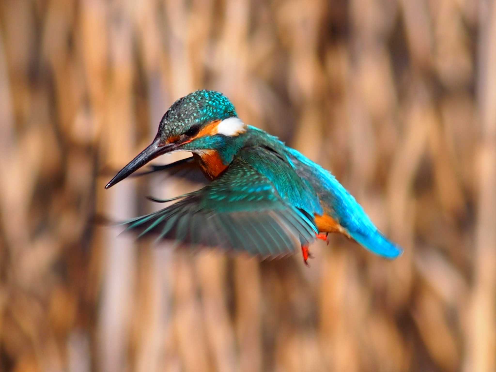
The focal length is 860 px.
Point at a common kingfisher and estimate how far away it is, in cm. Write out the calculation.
Position in the image: (246, 189)
Edge pixels: (147, 147), (400, 251)
Apparent span = sqrt((400 - 147)^2 + (251 - 147)^2) = 274 px
Real span ≈ 13.3 cm
Distance from the camera = focal length * real span / apparent span = 860 * 13.3 / 274 = 41.7 cm
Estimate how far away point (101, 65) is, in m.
0.585
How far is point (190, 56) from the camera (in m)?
0.595
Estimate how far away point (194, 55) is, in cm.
59.9
